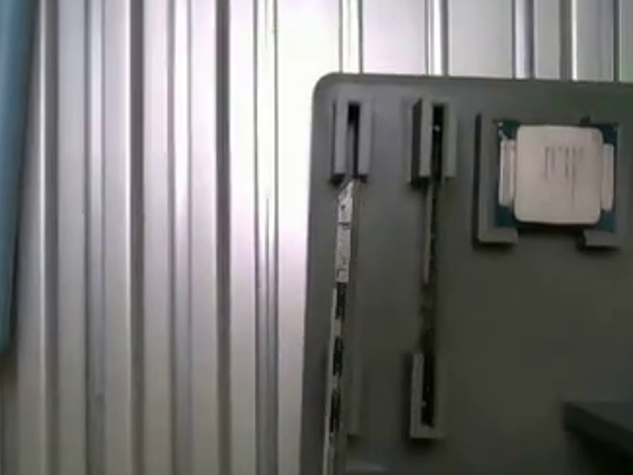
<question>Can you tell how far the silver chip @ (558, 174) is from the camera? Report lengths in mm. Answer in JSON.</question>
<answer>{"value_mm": 341}</answer>
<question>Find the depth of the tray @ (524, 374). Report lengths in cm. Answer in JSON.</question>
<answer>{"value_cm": 34.8}</answer>
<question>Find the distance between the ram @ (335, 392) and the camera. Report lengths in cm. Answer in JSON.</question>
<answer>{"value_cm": 32.9}</answer>
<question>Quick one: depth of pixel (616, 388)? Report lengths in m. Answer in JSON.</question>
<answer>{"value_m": 0.349}</answer>
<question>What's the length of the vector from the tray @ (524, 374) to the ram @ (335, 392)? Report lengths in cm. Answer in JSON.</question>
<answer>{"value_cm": 8.7}</answer>
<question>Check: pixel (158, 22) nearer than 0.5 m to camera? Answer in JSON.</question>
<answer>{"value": true}</answer>
